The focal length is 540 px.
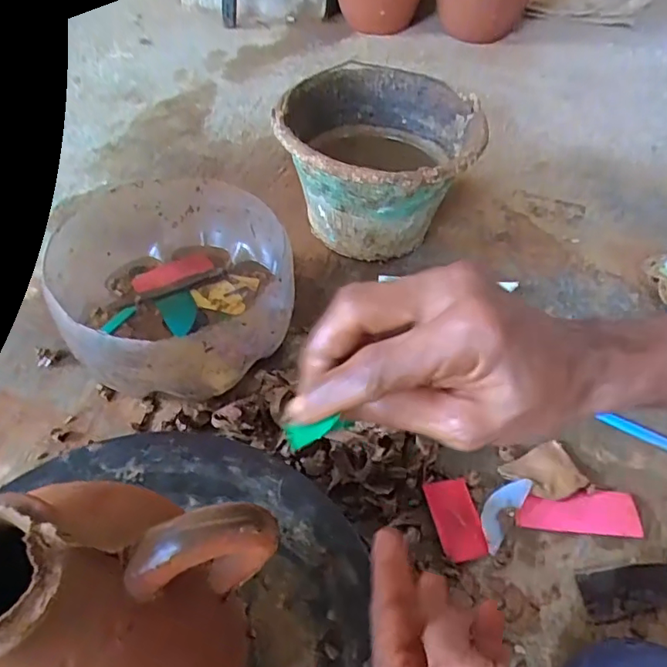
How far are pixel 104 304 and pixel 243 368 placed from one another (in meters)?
0.208

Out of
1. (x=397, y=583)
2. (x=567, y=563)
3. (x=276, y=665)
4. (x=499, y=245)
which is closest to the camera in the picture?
(x=397, y=583)

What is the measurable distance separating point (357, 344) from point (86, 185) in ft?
2.328

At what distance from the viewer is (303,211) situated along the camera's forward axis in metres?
0.760

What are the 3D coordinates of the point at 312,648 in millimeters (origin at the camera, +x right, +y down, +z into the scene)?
(-14, 201, 342)

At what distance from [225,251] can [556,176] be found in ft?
1.769

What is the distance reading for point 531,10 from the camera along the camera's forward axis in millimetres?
1236

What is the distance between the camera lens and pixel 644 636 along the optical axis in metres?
0.429

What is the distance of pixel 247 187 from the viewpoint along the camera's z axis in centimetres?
80.9

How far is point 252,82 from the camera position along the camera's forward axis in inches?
44.94

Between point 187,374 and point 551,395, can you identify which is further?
point 187,374

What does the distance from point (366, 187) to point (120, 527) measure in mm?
448

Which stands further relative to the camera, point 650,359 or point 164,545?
point 650,359

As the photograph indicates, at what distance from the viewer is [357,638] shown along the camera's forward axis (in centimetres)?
34.4

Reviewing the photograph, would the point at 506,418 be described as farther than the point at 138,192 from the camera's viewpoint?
No

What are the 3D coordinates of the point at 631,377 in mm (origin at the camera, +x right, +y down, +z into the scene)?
(142, 21, 255)

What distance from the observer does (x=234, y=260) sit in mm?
655

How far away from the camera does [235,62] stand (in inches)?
45.09

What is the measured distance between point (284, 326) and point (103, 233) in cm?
24.8

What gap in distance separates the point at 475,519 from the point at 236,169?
633mm

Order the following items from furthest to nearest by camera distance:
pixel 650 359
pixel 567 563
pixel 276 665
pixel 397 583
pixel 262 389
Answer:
pixel 262 389 → pixel 567 563 → pixel 276 665 → pixel 397 583 → pixel 650 359

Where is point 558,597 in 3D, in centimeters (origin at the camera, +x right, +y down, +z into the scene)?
(18.9, 22.1, 45.0)

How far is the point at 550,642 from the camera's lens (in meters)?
0.429
